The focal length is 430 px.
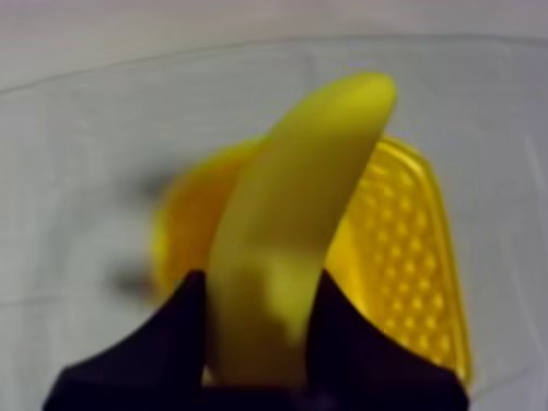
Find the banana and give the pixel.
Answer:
[299, 230]

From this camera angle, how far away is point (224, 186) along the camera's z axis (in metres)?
0.244

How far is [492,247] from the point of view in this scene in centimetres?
37.0

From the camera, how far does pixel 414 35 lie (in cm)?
41.0

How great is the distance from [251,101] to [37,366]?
0.962 ft

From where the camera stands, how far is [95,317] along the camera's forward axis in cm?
30.9

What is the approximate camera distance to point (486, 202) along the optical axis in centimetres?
37.9

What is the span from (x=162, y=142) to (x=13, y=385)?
0.811 feet

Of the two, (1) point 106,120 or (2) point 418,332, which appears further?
(1) point 106,120

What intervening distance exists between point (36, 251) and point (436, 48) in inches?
17.22

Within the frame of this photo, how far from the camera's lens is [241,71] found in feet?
1.218

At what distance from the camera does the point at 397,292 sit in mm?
310

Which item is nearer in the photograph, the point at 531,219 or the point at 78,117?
the point at 78,117

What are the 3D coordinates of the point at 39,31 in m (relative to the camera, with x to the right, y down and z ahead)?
(-0.201, -0.151, 0.304)

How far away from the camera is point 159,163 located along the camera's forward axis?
343mm

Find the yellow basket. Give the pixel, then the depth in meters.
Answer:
[404, 262], 0.302 meters

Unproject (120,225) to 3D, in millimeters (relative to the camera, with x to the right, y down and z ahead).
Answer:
(-123, 16, 328)

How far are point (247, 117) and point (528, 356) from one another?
360 mm

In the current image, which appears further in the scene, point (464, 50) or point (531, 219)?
point (464, 50)
